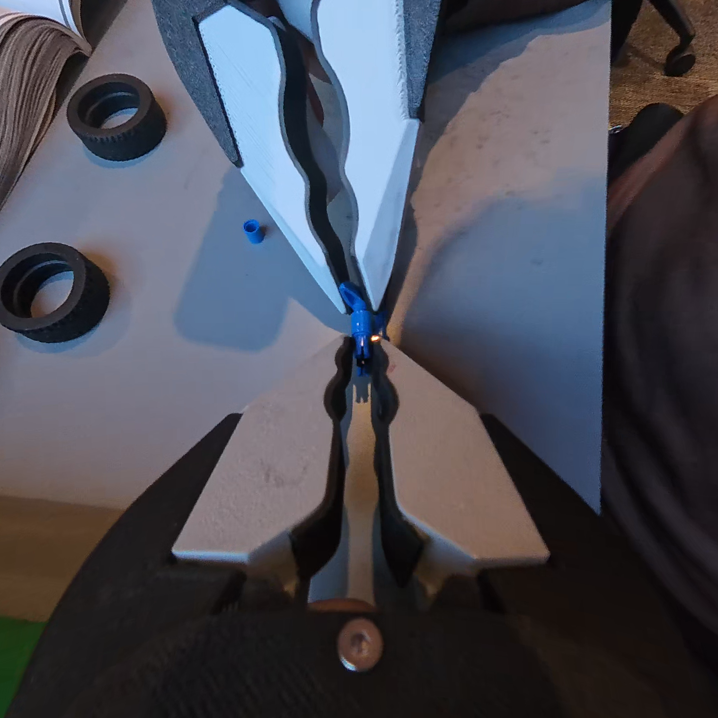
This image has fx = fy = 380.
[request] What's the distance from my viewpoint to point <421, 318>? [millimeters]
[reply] Approximately 167 millimeters.
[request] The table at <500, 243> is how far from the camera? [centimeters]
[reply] Estimated at 17.7 centimeters.
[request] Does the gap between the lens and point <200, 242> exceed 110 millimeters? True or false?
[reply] True
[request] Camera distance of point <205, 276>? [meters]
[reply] Roughly 0.178 meters from the viewpoint.
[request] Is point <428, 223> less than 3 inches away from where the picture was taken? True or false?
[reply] False
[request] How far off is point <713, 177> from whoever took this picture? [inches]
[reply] It's roughly 6.3 inches from the lens.
